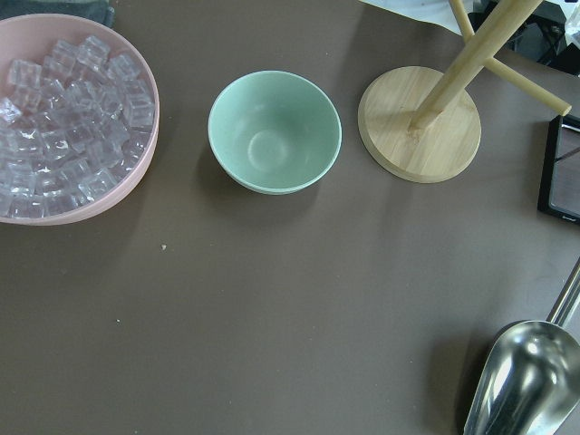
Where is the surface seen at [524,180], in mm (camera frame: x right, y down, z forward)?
(280, -43, 503)

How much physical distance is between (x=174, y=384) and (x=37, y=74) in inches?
12.91

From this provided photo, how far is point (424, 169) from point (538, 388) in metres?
0.250

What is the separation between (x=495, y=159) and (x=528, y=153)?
47mm

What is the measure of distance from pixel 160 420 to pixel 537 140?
529 millimetres

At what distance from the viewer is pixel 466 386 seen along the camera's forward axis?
1.403ft

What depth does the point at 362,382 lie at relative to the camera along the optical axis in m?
0.416

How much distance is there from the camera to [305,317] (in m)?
0.427

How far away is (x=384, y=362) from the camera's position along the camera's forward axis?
42.4 centimetres

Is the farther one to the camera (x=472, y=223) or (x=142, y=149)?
(x=472, y=223)

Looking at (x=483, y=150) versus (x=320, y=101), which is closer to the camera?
(x=320, y=101)

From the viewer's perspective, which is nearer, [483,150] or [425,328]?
[425,328]

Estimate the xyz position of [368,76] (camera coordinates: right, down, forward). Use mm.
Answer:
(95, -172, 517)

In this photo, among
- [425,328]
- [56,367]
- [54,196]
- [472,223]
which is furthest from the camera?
[472,223]

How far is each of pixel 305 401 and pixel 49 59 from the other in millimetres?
415

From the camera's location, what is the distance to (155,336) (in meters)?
0.405

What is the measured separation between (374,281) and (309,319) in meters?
0.081

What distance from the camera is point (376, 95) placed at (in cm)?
49.6

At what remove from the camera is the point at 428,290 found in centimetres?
45.1

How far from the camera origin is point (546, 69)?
0.552 meters

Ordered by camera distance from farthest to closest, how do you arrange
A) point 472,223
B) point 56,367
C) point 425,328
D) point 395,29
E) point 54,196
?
point 395,29 > point 472,223 > point 425,328 > point 56,367 > point 54,196

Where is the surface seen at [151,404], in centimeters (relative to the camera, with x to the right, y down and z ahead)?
(-12.9, 17.5, 38.8)

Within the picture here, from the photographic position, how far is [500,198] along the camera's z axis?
1.616ft
